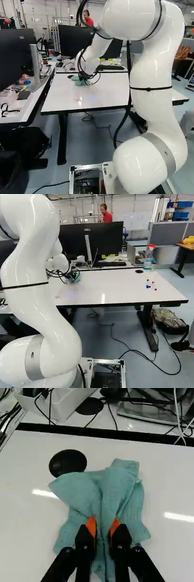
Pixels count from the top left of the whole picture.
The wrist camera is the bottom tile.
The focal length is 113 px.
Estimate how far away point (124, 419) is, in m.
0.32
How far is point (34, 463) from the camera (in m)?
0.27
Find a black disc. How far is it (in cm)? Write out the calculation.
Pixel: (68, 462)
Opposite edges: (49, 466), (86, 458)
Size in pixels = √((86 - 49)² + (466 - 458)²) = 38 px
Actual size ≈ 8.8 cm
Distance from the camera = focal length · actual size / size in pixels = 113 · 8.8 / 38 = 26.2 cm
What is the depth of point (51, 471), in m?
0.26
